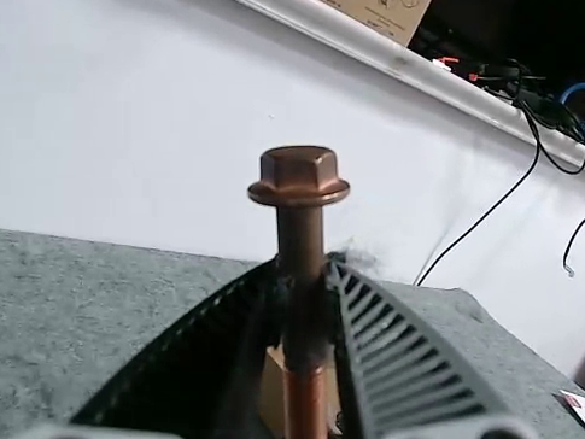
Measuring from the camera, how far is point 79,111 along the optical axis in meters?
0.447

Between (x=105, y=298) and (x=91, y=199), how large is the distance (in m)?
0.147

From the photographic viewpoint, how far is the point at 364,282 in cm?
12.8

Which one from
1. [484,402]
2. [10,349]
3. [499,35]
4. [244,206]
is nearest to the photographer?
[484,402]

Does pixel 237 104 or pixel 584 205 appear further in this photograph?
pixel 584 205

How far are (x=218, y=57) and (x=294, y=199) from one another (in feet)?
1.310

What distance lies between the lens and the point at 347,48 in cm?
55.6

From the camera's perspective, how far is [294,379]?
133mm

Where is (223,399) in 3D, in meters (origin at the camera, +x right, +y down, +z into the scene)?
(-0.012, 0.031, 0.094)

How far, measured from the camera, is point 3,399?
26.7cm

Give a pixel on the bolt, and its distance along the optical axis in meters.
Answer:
(299,176), 0.127 meters

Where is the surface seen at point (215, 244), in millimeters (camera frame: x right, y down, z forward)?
(-80, 25, 565)

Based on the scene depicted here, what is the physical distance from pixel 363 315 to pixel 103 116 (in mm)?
402

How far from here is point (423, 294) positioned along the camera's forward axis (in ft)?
2.191

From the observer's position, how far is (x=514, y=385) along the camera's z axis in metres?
0.534

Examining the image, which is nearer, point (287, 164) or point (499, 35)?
point (287, 164)

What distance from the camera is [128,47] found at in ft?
1.455

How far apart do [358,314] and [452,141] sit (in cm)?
63.5
